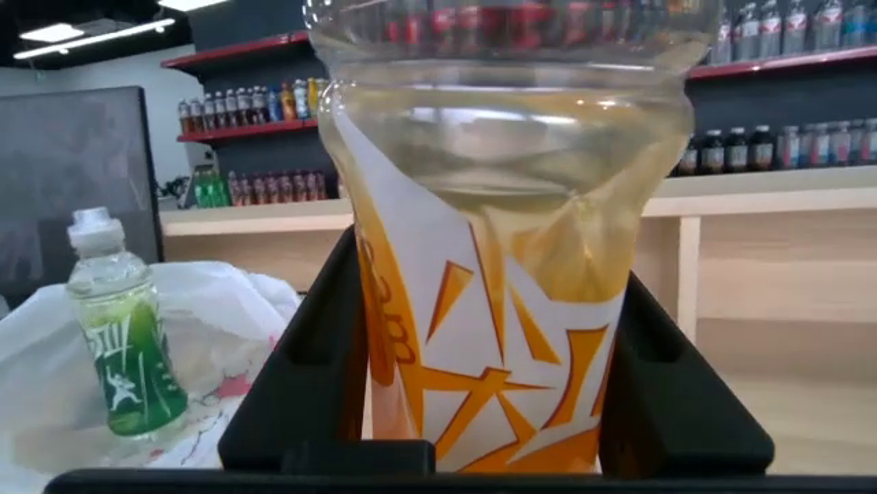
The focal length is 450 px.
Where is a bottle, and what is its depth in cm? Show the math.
Location: (111, 287)
Endpoints: (87, 210), (155, 431)
Apparent size = √((155 − 87)² + (431 − 210)²) = 231 px
Physical size ≈ 21.9 cm
Distance = focal length × physical size / apparent size = 450 × 21.9 / 231 = 42.7 cm
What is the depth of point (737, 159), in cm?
163.9
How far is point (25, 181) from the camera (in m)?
0.65
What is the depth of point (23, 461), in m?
0.40
